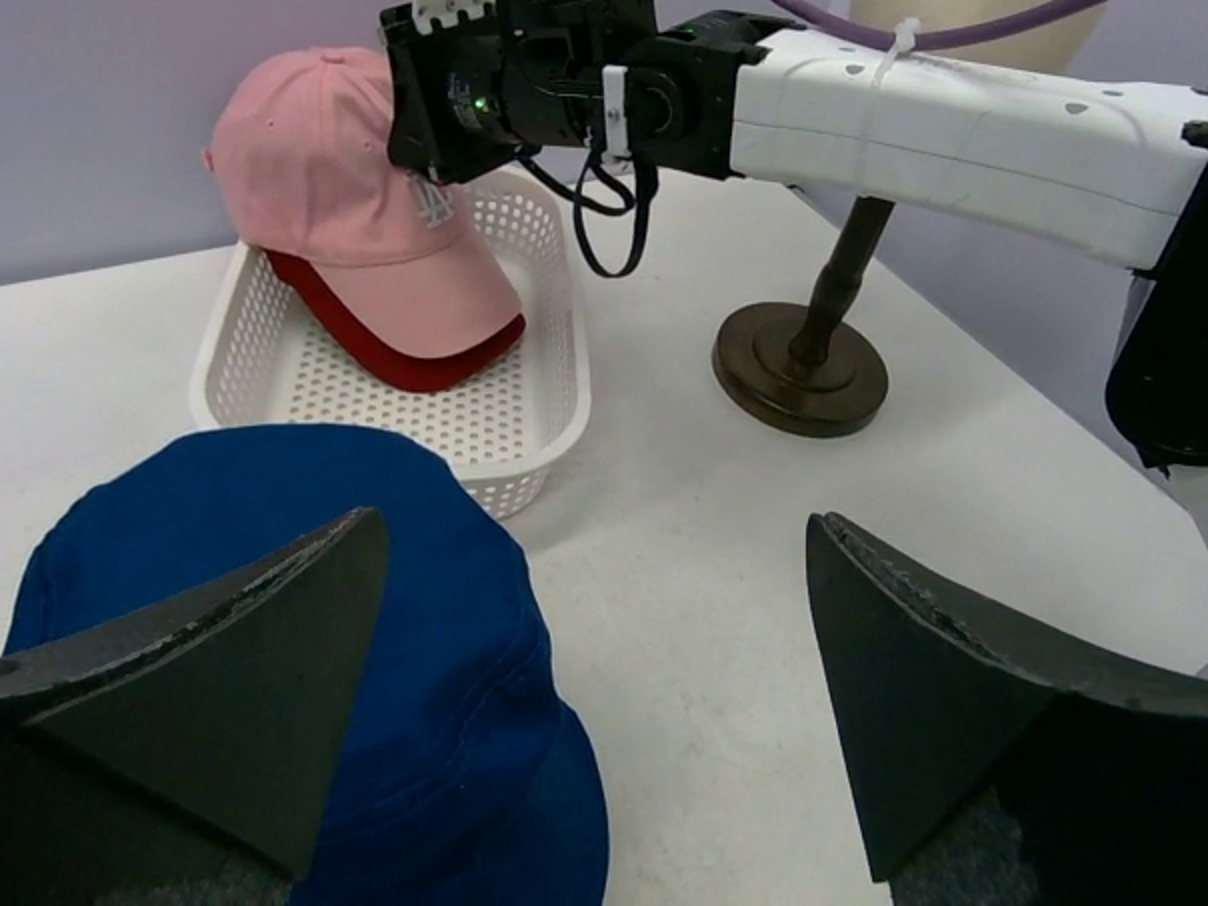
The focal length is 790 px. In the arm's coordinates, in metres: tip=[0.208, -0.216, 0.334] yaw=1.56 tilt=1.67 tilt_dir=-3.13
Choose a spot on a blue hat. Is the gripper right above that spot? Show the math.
Blue hat: at (467, 795)
Where the gripper would land: (530, 778)
Gap right in the picture ≈ -0.018 m
Gap up in the picture ≈ -0.012 m
Picture right, in the arm's axes = (cos(yaw), sin(yaw)) = (cos(1.56), sin(1.56)) = (0.011, 1.000)
Picture up, in the arm's axes = (-sin(yaw), cos(yaw)) = (-1.000, 0.011)
Move = gap right * picture right + gap up * picture up = -0.018 * (0.011, 1.000) + (-0.012) * (-1.000, 0.011) = (0.012, -0.018) m
Goal = tip + move = (0.208, -0.216) + (0.012, -0.018) = (0.220, -0.234) m
Length of the move = sqrt(0.012^2 + (-0.018)^2) = 0.022 m
Lined up (within 0.02 m)? 0.022 >= 0.02, so no
